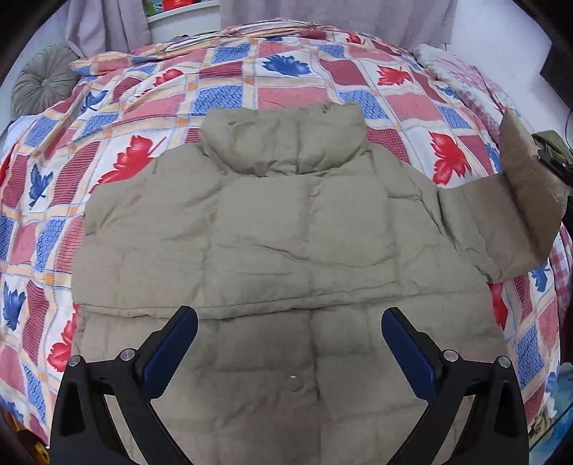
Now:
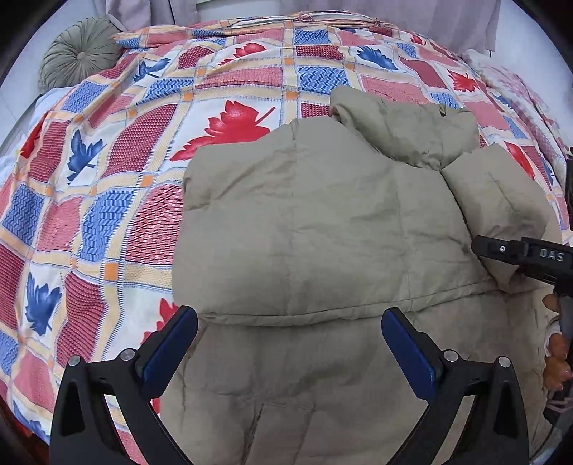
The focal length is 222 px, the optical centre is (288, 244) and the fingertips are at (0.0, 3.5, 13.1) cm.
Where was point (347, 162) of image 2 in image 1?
[181, 187]
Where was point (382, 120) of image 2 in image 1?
[226, 138]
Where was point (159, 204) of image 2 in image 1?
[77, 230]
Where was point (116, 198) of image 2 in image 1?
[54, 225]
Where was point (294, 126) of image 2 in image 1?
[156, 161]
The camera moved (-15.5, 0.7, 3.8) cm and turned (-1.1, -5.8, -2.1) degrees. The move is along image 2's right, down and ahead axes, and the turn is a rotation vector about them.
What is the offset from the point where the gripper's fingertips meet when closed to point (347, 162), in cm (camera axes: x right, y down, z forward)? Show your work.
In image 1: (181, 187)
Lens distortion: too large to triangulate
Estimated depth ≈ 19.9 cm
Right of the camera ≈ 5.7 cm
Down from the camera ≈ -8.0 cm
Offset = (right, down, depth) − fingertips = (5.7, -8.0, 19.9) − (0.0, 3.5, 13.1) = (5.7, -11.5, 6.8) cm
Would the fingertips close on that exact spot? no
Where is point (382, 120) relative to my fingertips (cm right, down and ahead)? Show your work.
In image 1: (226, 138)
Lens distortion: too large to triangulate
Estimated depth ≈ 21.1 cm
Right of the camera ≈ 10.9 cm
Down from the camera ≈ -14.5 cm
Offset = (right, down, depth) − fingertips = (10.9, -14.5, 21.1) − (0.0, 3.5, 13.1) = (10.9, -18.0, 8.0) cm
Would the fingertips close on that exact spot? no
